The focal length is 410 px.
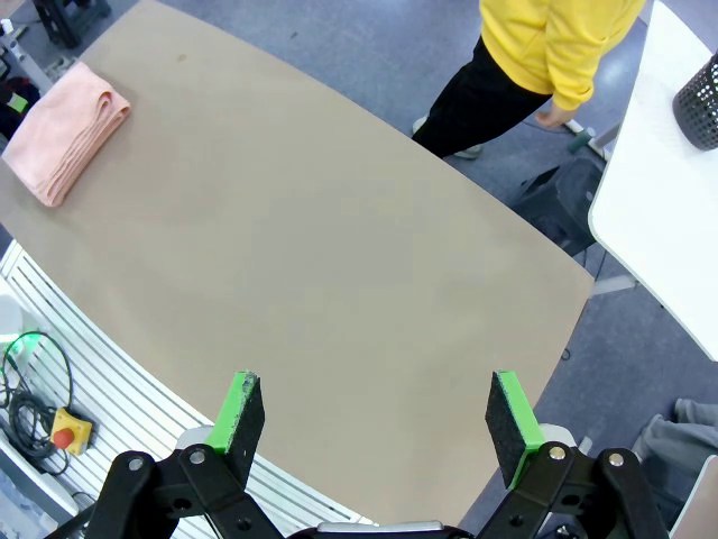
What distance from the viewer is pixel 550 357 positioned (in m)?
0.68

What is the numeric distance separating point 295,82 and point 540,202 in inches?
39.26

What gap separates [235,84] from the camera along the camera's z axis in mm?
691

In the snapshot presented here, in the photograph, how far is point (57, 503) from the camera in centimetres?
58.9

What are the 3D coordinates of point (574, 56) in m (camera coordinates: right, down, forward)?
(0.415, -0.427, 0.630)

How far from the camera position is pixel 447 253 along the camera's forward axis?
68.5 cm

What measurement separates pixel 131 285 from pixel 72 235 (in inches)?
6.65

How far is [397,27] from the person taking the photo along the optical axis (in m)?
1.77

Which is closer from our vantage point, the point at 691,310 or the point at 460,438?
the point at 460,438

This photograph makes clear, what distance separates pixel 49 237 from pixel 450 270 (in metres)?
0.74

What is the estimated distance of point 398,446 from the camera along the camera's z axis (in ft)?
2.05

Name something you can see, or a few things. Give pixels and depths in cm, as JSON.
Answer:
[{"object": "towel", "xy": [67, 129], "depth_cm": 58.4}]

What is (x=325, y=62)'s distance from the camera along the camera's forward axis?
168.7 cm

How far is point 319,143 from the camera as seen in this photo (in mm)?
690

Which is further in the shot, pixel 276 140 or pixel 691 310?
pixel 691 310

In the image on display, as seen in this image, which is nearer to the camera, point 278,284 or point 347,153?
point 278,284

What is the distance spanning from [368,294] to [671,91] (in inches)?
42.97

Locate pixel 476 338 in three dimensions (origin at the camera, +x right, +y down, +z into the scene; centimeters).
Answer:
(19.6, 10.4, 66.8)
